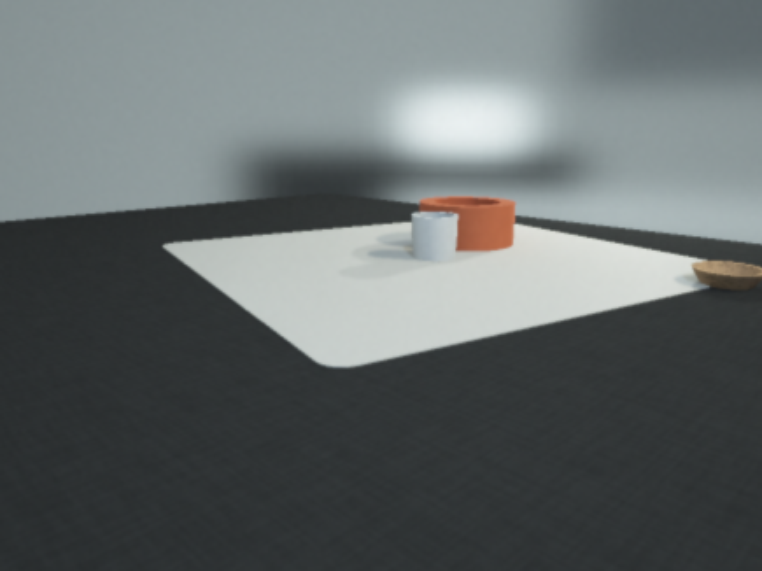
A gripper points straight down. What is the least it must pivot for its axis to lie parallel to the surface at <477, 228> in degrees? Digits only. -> 0
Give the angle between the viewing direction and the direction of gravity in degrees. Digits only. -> 76
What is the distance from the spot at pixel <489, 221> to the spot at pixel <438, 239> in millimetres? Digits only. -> 82
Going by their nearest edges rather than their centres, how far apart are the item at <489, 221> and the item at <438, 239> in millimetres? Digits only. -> 16
